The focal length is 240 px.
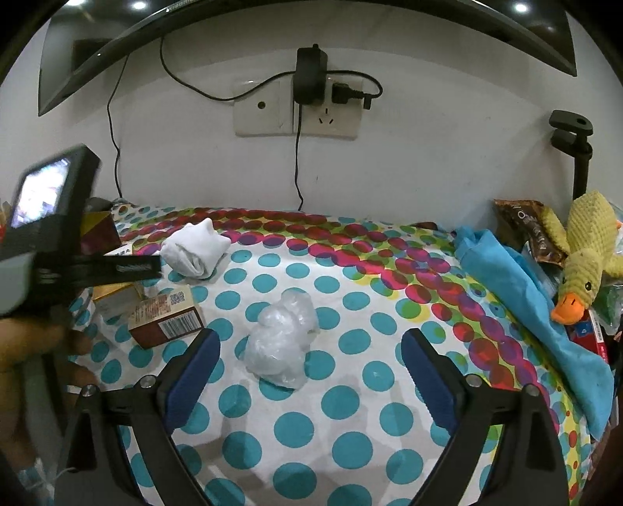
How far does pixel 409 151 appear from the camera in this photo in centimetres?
27.4

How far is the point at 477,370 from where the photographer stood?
0.145 metres

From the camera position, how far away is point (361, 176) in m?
0.309

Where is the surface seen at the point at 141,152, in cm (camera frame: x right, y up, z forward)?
(-31.1, 20.5, 32.4)

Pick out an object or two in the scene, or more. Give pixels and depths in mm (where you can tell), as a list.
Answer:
- yellow plush duck [584,265]
- brown barcode box [168,317]: 154 mm
- sock [197,249]: 207 mm
- crumpled clear plastic bag [282,343]
- blue cloth [526,311]

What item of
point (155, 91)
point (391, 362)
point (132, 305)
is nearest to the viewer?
point (391, 362)

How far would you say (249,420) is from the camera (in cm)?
12.4

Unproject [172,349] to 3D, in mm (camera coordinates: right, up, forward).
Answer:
(-111, -68, 161)

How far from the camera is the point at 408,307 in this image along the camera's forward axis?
0.204 m

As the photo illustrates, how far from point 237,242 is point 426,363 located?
252 millimetres

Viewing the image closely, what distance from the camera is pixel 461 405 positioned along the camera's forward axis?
0.183 ft

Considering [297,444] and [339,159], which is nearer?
[297,444]

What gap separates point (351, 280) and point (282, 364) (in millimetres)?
125

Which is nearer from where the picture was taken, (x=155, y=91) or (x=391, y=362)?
(x=391, y=362)

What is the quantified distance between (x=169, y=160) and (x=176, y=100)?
10.8cm

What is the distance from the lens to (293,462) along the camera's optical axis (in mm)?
104

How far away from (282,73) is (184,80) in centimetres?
15.9

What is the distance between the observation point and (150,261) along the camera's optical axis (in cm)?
15.9
